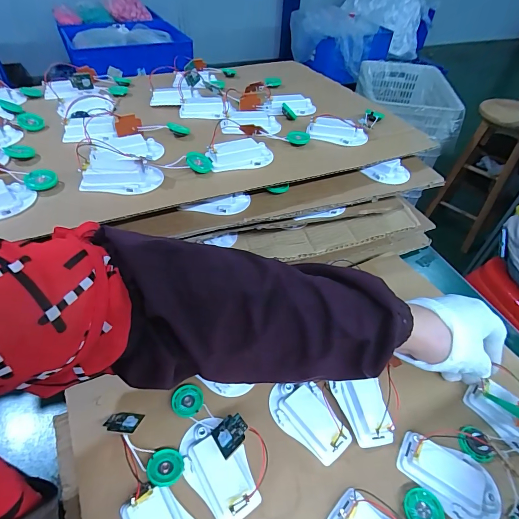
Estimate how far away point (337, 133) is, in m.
0.419
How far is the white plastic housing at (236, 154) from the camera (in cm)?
37.6
